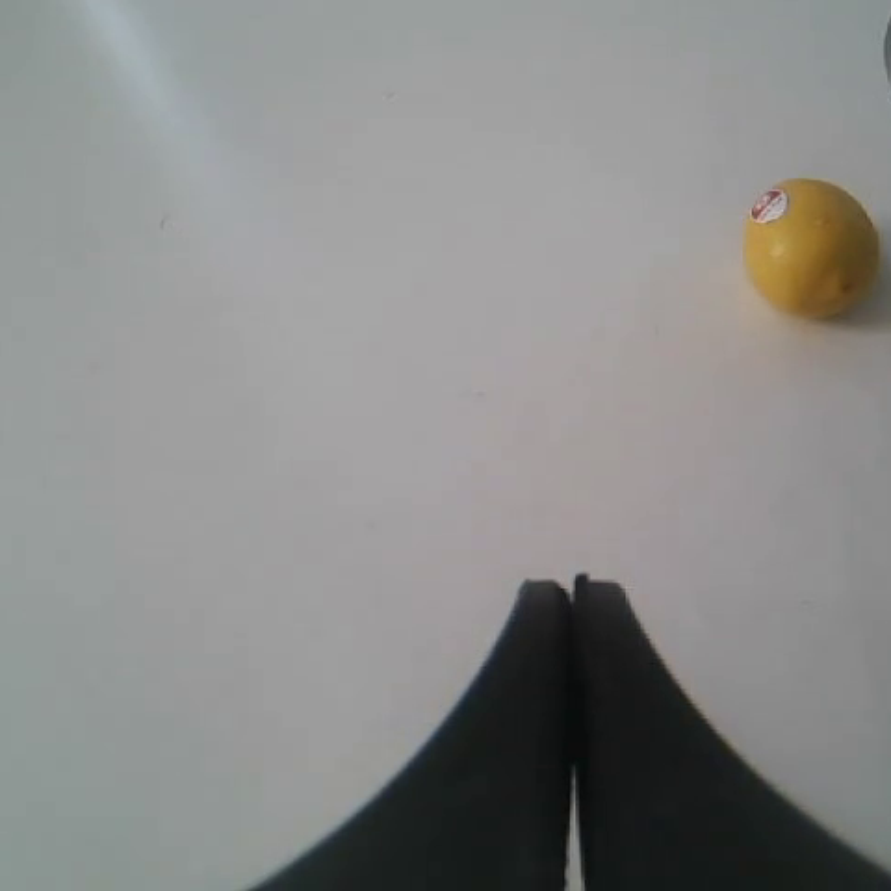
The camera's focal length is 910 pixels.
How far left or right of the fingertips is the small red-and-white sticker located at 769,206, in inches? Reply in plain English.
The lateral move that lines the hand up with the small red-and-white sticker located at 769,206 is 3.5 inches right.

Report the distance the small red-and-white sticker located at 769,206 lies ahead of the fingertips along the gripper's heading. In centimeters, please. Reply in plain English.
The along-axis distance from the fingertips to the small red-and-white sticker located at 769,206 works out to 30.2 centimeters.

